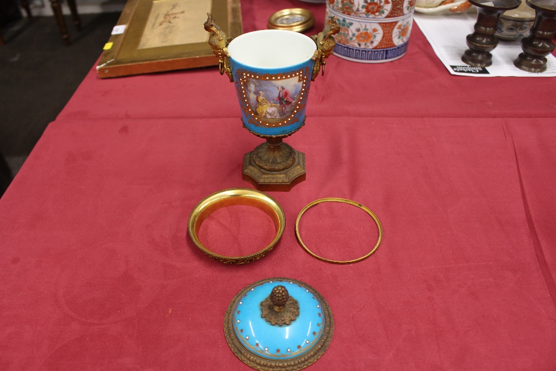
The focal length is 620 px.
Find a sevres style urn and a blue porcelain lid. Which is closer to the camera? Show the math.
Sevres style urn: at (273, 93), depth ≈ 75.5 cm
Blue porcelain lid: at (276, 333), depth ≈ 67.5 cm
Comparison: 67.5 < 75.5
Closer: blue porcelain lid
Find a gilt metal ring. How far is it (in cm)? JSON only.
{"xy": [236, 200], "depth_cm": 83.1}
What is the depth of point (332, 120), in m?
0.982
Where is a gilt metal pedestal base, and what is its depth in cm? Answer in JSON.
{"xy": [274, 176], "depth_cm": 85.7}
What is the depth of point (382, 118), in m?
0.984
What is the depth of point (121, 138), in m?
0.962
